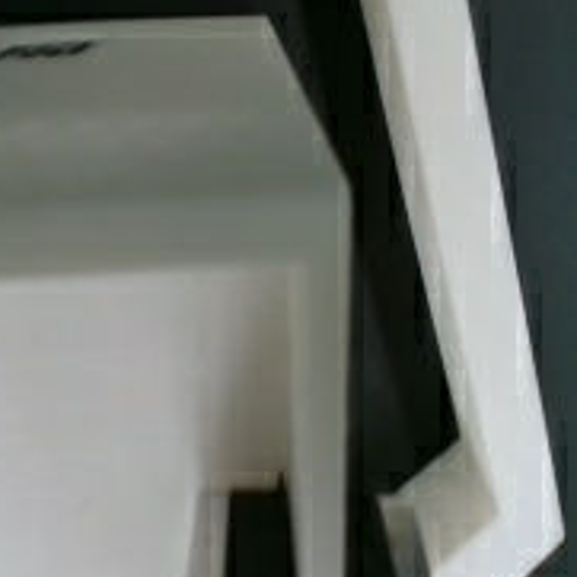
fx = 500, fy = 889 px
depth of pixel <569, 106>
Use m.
0.181 metres

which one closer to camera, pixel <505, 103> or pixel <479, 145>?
pixel <479, 145>

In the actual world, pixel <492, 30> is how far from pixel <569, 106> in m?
0.034 metres

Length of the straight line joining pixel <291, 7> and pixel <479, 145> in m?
0.062 metres

